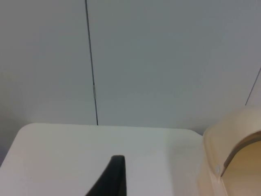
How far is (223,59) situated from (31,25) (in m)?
0.43

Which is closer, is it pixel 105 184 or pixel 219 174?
pixel 105 184

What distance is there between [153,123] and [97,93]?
187 millimetres

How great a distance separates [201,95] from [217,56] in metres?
0.12

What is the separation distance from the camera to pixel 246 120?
42.4 cm

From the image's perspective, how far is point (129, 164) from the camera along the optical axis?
2.046 ft

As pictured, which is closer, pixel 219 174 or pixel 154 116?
pixel 219 174

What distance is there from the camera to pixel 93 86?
0.63m

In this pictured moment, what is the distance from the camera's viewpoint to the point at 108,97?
2.152ft

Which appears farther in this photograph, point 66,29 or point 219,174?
point 66,29

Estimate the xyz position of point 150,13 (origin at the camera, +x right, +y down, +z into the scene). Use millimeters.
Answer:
(36, -179, 503)

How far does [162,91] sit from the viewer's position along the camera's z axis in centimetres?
64.0

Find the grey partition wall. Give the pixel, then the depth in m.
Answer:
[163, 61], 0.579 m

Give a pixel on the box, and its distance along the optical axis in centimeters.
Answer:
(228, 163), 42.4 centimeters

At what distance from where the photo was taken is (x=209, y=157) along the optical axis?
48.5cm

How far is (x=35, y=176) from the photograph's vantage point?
1.923ft

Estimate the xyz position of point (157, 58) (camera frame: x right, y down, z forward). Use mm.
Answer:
(59, -101, 574)

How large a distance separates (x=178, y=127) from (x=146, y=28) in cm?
32.0

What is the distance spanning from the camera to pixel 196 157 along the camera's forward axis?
0.65 metres
